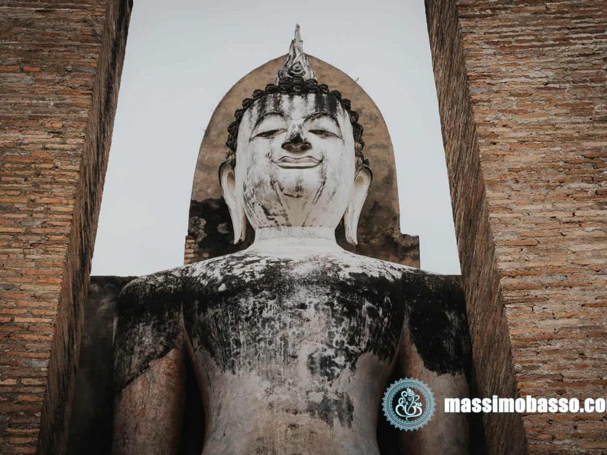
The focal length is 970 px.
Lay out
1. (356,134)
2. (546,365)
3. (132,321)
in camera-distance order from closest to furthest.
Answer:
(546,365) < (132,321) < (356,134)

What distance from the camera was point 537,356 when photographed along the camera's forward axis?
562 cm

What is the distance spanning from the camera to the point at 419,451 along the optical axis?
6274mm

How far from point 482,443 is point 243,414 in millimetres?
1750

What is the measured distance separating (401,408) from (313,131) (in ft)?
7.36

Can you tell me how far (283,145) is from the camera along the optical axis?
722 centimetres

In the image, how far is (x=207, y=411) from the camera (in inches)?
248

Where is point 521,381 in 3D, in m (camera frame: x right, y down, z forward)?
(1.25, 0.89, 5.54)

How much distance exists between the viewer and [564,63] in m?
6.95

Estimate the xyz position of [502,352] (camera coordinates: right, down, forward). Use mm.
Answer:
(1218, 766, 5931)

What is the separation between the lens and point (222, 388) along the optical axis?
617 centimetres

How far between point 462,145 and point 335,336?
79.5 inches

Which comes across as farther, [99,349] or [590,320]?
[99,349]

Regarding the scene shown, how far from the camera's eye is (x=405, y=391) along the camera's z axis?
6430 millimetres

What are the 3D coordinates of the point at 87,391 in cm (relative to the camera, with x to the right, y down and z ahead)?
(-162, 122, 725)

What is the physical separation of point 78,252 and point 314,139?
192 cm

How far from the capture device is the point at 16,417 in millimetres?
5696

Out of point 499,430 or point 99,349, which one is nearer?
point 499,430

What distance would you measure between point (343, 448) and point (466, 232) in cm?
223

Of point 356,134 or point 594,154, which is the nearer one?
point 594,154

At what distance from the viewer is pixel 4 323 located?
236 inches

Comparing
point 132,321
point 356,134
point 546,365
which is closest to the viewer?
point 546,365

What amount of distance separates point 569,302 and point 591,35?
228 cm
